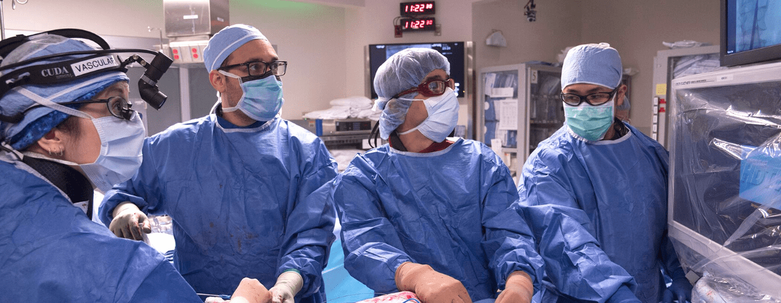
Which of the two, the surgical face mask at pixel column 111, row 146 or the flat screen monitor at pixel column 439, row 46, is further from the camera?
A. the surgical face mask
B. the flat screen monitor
B
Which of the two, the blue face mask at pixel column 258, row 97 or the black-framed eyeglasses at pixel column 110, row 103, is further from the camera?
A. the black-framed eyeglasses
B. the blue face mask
B
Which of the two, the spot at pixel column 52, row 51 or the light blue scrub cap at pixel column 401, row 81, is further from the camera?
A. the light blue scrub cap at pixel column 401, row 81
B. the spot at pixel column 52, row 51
A
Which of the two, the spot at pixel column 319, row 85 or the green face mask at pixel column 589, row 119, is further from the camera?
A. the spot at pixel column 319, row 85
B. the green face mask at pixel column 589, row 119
A
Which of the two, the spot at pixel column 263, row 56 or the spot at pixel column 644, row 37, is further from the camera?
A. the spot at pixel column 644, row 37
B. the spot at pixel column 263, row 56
A
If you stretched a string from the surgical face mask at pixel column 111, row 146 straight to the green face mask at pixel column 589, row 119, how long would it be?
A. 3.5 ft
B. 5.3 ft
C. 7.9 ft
A
